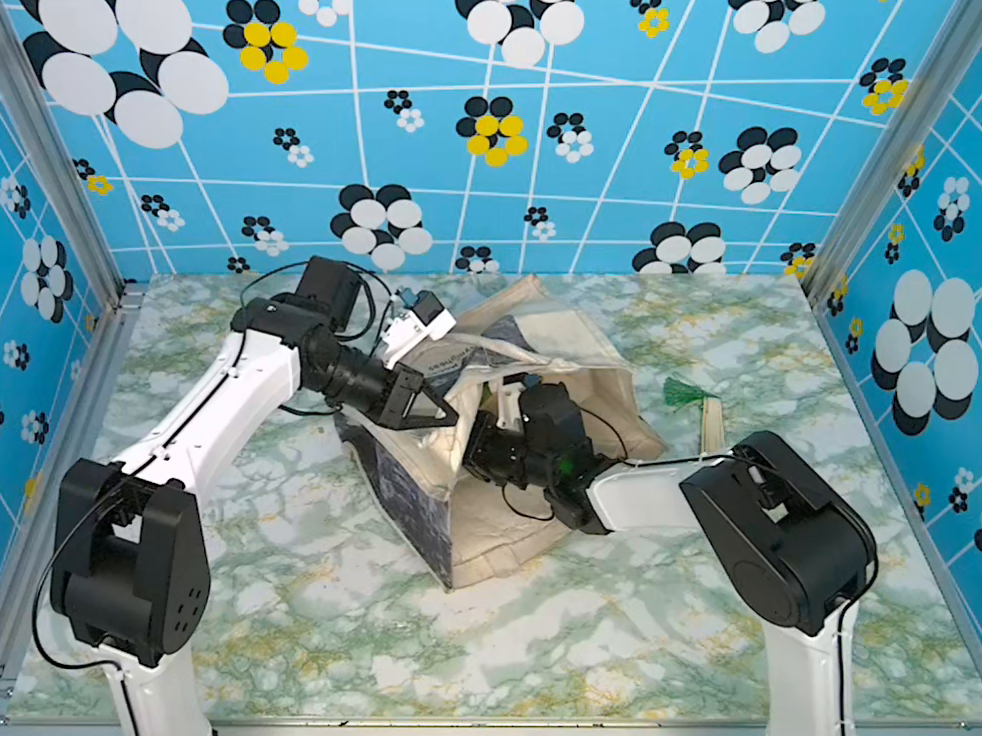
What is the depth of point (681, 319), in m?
1.185
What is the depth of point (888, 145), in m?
1.027
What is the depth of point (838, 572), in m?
0.540
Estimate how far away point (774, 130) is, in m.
1.046
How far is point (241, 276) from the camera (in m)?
1.253
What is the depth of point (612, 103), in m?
1.013
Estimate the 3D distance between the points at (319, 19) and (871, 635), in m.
1.003
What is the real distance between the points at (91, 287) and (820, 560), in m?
1.114
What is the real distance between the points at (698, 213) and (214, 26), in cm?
76.1
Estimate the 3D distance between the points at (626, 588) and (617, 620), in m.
0.043
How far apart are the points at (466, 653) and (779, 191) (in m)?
0.819
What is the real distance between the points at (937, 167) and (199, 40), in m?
0.988
